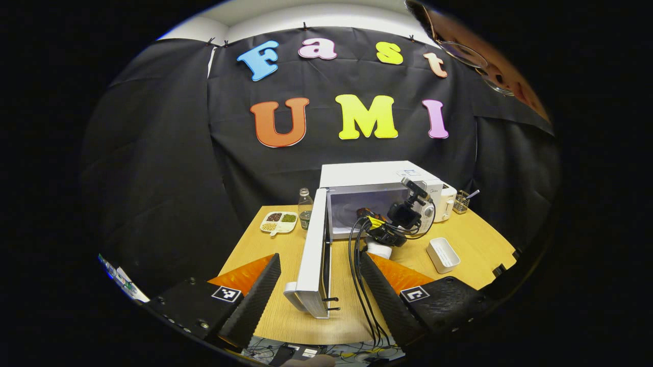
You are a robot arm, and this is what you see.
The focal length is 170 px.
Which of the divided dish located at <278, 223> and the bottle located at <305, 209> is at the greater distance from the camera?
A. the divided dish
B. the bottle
A
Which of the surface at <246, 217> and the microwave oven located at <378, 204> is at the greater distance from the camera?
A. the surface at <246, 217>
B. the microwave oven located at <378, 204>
A
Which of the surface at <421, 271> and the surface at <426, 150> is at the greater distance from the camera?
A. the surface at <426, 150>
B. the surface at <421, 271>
A
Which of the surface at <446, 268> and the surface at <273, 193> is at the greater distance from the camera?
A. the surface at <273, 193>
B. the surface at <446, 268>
A
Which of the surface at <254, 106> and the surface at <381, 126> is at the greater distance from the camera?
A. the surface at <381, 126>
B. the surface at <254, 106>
A
